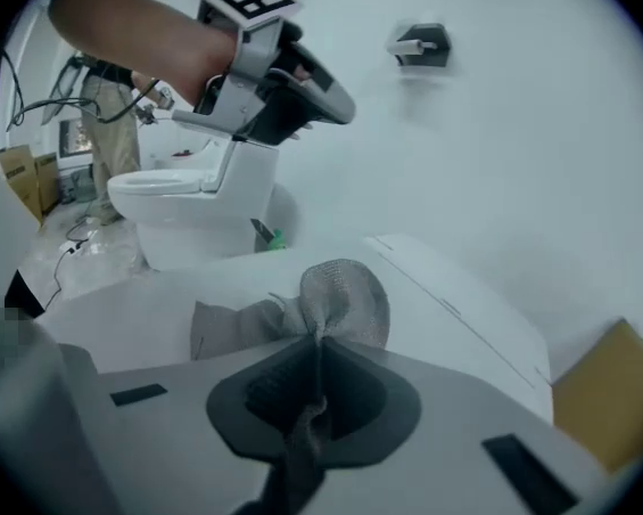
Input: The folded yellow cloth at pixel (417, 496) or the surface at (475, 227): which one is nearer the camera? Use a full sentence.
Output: The camera can't see the folded yellow cloth from here.
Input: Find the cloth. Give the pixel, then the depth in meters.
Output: (344, 295), 0.12 meters
